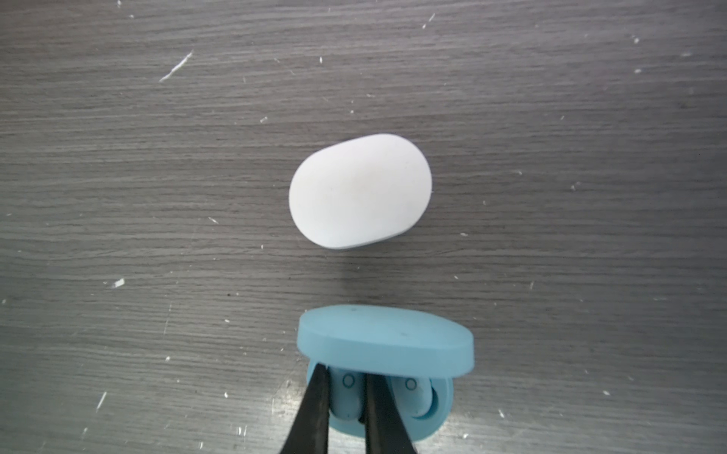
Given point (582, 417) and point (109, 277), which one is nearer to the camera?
point (582, 417)

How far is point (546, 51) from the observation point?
4.89 inches

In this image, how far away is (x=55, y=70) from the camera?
0.153m

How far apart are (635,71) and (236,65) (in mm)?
199

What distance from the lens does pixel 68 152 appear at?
14.7 cm

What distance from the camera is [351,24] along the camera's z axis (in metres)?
0.135

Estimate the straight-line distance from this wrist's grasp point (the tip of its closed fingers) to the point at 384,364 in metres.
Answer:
0.032

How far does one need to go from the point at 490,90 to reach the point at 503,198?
5.1 cm

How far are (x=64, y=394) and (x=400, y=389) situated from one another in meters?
0.179

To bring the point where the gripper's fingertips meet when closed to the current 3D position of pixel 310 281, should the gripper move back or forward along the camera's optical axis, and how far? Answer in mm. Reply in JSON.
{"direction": "forward", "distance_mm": 33}

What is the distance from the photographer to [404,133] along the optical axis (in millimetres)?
128

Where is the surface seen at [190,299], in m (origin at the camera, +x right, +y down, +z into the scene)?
(-0.082, 0.034, 0.133)

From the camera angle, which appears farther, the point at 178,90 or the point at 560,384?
the point at 178,90

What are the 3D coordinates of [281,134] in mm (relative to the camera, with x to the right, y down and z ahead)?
(-35, -47, 135)

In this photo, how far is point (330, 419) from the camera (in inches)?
2.87

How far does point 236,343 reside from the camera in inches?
5.05

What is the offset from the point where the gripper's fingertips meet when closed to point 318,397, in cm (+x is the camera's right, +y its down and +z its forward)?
(-0.7, -0.6, -2.3)

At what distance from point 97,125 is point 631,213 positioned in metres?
0.279

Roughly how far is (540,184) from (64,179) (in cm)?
25.6

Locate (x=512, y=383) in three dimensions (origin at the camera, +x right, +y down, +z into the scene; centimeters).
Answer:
(7.4, 6.5, 11.4)

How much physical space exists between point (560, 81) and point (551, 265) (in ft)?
0.272

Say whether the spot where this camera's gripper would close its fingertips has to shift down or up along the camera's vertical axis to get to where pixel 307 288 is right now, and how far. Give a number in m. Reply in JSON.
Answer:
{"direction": "up", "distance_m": 0.023}

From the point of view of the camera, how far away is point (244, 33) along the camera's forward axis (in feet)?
0.464

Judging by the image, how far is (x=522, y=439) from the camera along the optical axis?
0.112 meters

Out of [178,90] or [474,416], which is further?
[178,90]
